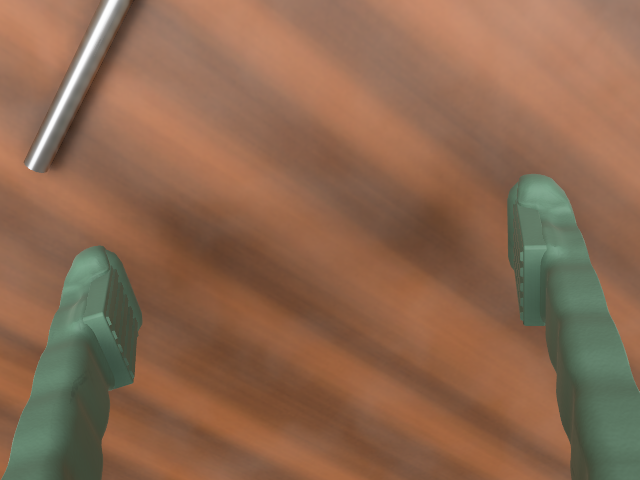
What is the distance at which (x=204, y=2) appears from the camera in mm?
165

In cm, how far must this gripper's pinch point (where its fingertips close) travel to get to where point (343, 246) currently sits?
3.0

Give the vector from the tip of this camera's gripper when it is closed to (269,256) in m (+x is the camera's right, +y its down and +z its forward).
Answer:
(-0.018, 0.002, 0.029)

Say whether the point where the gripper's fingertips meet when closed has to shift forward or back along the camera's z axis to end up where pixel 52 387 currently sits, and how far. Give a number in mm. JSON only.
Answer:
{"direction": "back", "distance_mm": 58}

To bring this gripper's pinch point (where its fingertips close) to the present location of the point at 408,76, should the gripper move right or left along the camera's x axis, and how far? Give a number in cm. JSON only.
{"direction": "right", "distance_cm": 3.1}

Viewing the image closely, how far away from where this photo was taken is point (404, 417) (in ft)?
0.804

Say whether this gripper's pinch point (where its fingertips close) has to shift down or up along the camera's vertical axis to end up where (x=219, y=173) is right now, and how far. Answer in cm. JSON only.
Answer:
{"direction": "up", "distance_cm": 2.8}

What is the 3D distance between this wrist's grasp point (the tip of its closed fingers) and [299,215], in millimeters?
26

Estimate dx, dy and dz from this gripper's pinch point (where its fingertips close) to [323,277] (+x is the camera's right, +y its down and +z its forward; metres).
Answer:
(0.003, 0.011, 0.034)

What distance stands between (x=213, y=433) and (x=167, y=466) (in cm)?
3.3

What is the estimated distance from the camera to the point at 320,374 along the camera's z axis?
233mm

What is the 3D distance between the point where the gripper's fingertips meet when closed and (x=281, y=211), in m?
0.029

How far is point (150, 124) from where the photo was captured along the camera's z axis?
0.598 ft

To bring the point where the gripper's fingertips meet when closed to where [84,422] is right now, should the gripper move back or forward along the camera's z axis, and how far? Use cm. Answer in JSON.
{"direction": "back", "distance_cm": 6.0}

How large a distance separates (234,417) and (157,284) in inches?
3.02

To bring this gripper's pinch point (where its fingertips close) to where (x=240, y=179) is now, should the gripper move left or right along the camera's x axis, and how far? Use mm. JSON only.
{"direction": "left", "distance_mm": 27}

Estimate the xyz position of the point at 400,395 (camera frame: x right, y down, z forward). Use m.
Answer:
(0.037, 0.071, 0.239)

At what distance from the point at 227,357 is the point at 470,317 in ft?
0.345

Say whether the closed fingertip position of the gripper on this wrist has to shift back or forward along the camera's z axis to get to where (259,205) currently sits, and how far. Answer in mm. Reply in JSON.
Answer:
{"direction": "forward", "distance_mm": 20}

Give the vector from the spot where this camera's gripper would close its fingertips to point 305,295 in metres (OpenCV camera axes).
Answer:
(-0.004, 0.018, 0.038)
